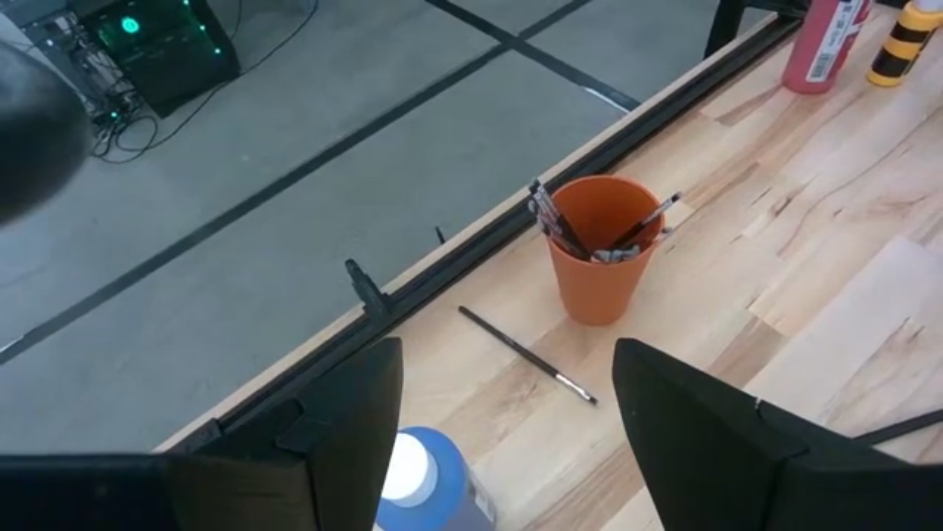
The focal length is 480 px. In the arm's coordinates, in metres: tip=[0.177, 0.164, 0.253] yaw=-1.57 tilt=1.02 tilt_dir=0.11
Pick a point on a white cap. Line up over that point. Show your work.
White cap: at (410, 472)
Going straight down, the gripper lands: below the picture
Error right in the picture ≈ -0.055 m
Error up in the picture ≈ 0.003 m
Picture right, in the arm's axes = (cos(yaw), sin(yaw)) = (cos(-1.57), sin(-1.57)) = (0.001, -1.000)
Picture up, in the arm's axes = (-sin(yaw), cos(yaw)) = (1.000, 0.001)
Move = error right · picture right + error up · picture up = -0.055 · (0.001, -1.000) + 0.003 · (1.000, 0.001) = (0.003, 0.055) m
New position = tip + move = (0.177, 0.164) + (0.003, 0.055) = (0.180, 0.219) m
Distance to move = √(0.003² + 0.055²) = 0.055 m
Lined up before the move (within 0.02 m)? 0.055 ≥ 0.02, so no
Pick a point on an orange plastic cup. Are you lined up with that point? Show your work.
Orange plastic cup: at (604, 204)
Going straight down, the gripper lands: below the picture
Error right in the picture ≈ 0.060 m
Error up in the picture ≈ 0.208 m
Picture right, in the arm's axes = (cos(yaw), sin(yaw)) = (cos(-1.57), sin(-1.57)) = (0.001, -1.000)
Picture up, in the arm's axes = (-sin(yaw), cos(yaw)) = (1.000, 0.001)
Move = error right · picture right + error up · picture up = 0.060 · (0.001, -1.000) + 0.208 · (1.000, 0.001) = (0.208, -0.060) m
New position = tip + move = (0.177, 0.164) + (0.208, -0.060) = (0.385, 0.104) m
Distance to move = √(0.208² + (-0.060)²) = 0.216 m
Lined up (within 0.02 m)? 0.216 ≥ 0.02, so no
